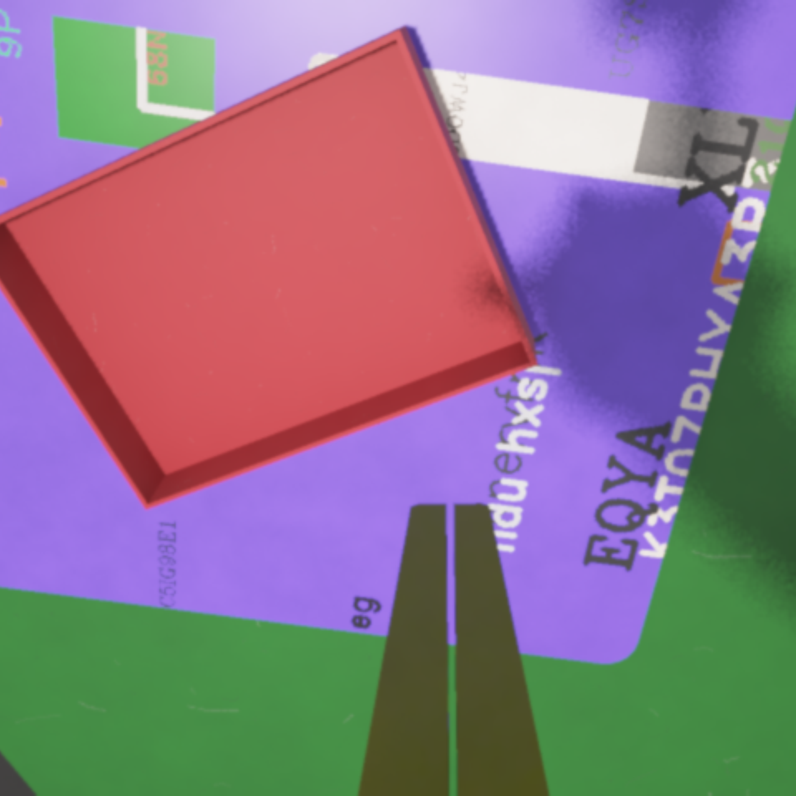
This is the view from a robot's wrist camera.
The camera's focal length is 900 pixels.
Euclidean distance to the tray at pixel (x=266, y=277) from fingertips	30.4 cm
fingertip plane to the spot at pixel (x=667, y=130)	27.8 cm
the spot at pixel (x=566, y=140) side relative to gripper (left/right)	Right
